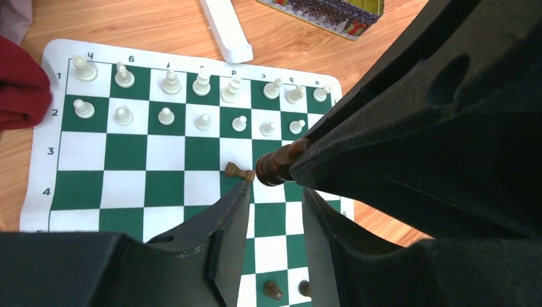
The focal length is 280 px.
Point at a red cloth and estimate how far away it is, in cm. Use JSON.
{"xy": [25, 93], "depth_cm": 22.9}
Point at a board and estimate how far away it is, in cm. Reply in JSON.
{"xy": [128, 178], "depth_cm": 26.8}
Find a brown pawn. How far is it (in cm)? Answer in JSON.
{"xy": [234, 172], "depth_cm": 29.3}
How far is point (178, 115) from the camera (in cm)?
29.6
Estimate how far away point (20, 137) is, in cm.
24.4
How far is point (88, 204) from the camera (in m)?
0.251
